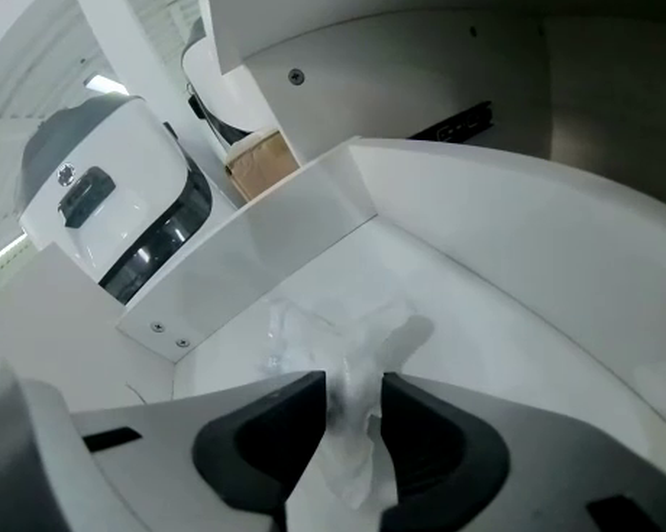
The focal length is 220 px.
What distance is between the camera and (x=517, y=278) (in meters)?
0.096

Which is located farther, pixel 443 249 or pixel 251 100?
pixel 251 100

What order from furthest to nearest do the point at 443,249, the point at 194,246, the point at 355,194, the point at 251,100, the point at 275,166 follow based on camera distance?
the point at 251,100
the point at 275,166
the point at 355,194
the point at 194,246
the point at 443,249

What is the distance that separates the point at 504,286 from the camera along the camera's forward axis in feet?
0.362

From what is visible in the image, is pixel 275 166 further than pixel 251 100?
No

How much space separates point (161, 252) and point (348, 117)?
1.910ft

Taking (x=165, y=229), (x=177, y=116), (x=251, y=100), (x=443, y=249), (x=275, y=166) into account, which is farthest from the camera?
(x=177, y=116)

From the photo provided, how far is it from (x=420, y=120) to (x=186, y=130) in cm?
117.9

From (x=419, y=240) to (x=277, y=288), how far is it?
0.142 meters

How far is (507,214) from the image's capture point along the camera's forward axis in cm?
8.0

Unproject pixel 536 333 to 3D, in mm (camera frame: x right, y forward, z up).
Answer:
(114, 90, -39)

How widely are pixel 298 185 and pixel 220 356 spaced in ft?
0.571

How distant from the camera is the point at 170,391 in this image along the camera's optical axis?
0.615 ft

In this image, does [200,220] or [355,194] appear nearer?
[355,194]

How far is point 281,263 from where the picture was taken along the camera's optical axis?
0.209 meters

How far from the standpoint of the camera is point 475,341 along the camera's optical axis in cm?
10.8

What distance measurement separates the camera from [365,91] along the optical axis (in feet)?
0.582

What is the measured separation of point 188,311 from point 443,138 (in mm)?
348

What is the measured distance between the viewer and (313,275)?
205 millimetres

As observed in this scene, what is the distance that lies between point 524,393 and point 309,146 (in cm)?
24.2

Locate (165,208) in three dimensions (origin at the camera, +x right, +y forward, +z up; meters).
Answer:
(-0.439, 0.496, 0.147)

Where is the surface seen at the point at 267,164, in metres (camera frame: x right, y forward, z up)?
(-0.093, 0.284, 0.141)

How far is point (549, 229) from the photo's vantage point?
6.2cm
